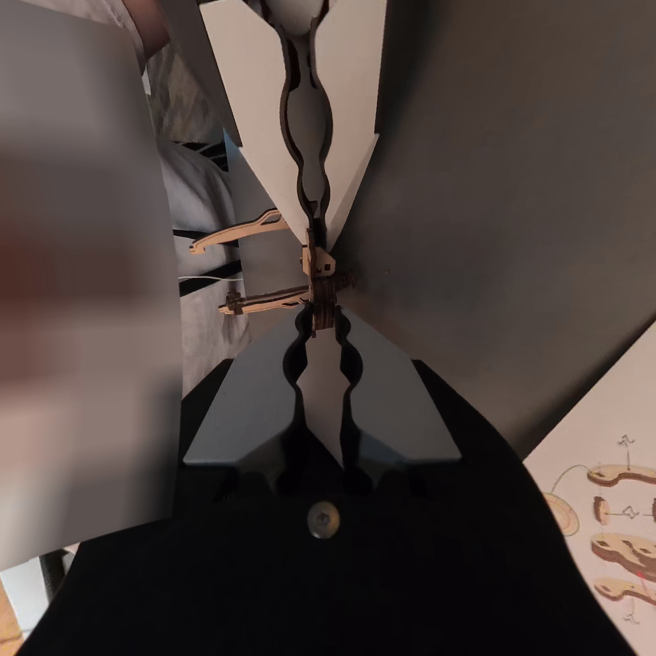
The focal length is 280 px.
How much more depth does point (534, 446) have than point (323, 655)? -> 0.081m
How far back from the lens is point (599, 441)? -> 0.096m
What is the distance between the camera and point (442, 137)? -> 0.124m
